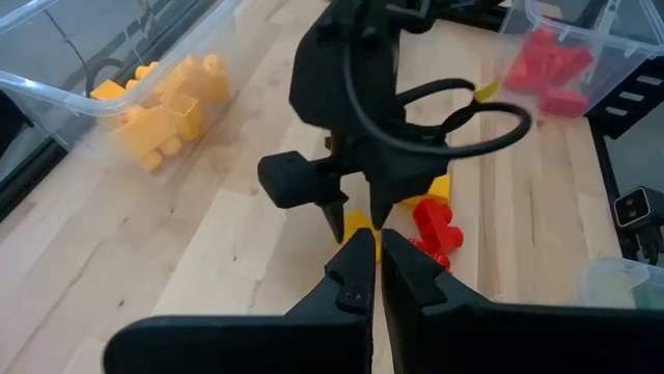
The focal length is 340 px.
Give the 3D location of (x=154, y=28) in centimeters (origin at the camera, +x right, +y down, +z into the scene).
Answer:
(-29.2, -26.1, 53.8)

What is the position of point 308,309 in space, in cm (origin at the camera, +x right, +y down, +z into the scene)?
(-0.5, 2.1, 6.0)

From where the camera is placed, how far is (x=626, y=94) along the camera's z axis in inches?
28.94

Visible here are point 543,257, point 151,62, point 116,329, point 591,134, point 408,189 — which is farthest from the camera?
point 591,134

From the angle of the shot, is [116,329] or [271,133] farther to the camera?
[271,133]

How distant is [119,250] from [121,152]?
0.115m

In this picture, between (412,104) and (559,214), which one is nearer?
(559,214)

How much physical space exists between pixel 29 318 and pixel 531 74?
27.96 inches

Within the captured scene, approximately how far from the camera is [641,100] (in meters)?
0.731

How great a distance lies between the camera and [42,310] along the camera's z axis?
1.088 ft

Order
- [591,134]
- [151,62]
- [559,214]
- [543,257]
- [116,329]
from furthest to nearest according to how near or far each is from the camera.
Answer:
[591,134], [151,62], [559,214], [543,257], [116,329]

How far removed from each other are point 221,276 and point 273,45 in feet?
1.423

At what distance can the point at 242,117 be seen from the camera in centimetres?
50.0

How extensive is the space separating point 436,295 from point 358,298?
15 mm

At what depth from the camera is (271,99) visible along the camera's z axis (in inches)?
20.84

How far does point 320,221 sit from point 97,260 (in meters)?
0.250

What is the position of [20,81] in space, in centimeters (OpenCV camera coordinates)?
(-28.3, -9.8, 29.9)

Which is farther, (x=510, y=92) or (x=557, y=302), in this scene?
(x=510, y=92)

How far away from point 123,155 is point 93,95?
8.2 centimetres

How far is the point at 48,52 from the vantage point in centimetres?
38.9

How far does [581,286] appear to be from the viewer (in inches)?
9.57

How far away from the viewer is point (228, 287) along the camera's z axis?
1.182 ft

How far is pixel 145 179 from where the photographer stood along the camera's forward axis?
0.426m
